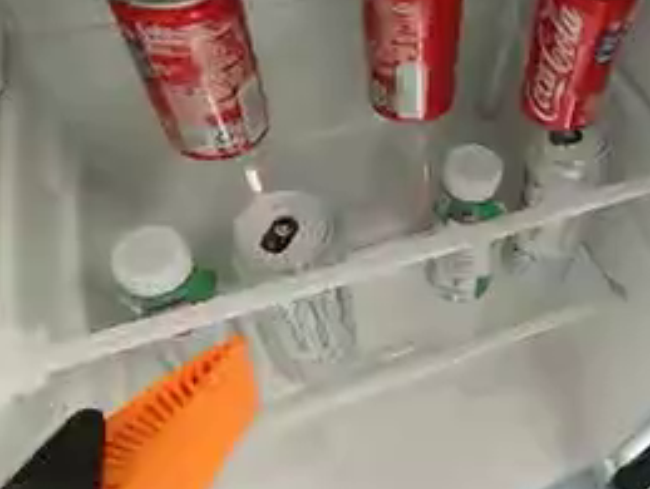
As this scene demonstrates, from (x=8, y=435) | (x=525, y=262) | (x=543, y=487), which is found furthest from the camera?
(x=543, y=487)

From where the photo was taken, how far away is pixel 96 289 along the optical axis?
1.482 ft

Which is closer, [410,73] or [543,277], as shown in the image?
[410,73]

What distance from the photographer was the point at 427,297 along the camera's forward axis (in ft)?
1.64

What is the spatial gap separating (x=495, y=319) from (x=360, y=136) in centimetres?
21.5

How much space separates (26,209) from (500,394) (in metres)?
0.47

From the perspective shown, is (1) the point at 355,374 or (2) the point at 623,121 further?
(1) the point at 355,374

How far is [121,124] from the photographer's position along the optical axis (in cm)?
53.4

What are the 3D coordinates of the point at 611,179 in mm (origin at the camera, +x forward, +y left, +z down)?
(398, -203, -47)

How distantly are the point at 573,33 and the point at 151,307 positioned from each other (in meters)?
0.29

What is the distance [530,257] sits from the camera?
45.7 cm

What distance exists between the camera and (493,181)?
38.8 cm

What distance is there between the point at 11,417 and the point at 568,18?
332 mm

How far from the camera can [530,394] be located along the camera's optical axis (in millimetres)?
644

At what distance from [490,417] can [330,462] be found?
17.1cm

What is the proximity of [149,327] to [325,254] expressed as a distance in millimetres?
93

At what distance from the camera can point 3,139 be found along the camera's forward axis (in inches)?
15.98

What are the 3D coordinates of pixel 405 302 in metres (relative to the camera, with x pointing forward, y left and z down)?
(0.503, -0.067, 0.049)

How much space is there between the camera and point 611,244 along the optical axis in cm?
46.7

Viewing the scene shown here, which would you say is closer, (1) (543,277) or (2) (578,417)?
(1) (543,277)

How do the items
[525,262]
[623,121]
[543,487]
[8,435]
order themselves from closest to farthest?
[8,435], [623,121], [525,262], [543,487]

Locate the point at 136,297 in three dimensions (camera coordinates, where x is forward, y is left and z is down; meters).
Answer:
(0.380, 0.100, 0.029)

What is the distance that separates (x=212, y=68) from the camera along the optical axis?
32.2cm
